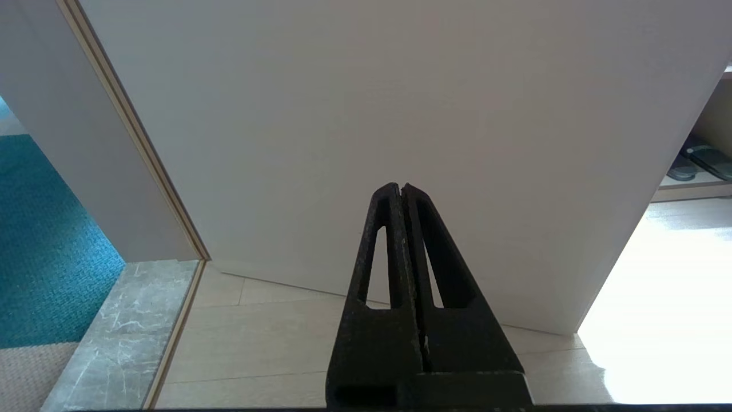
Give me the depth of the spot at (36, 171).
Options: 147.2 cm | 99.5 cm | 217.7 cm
147.2 cm
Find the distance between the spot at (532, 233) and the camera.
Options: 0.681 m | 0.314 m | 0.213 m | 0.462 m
0.681 m
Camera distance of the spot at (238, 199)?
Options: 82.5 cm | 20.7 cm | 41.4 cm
82.5 cm
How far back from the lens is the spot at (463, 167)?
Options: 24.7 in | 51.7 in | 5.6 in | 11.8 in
24.7 in
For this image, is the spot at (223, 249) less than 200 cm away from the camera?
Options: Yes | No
Yes
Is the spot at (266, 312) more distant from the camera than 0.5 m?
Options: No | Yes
Yes
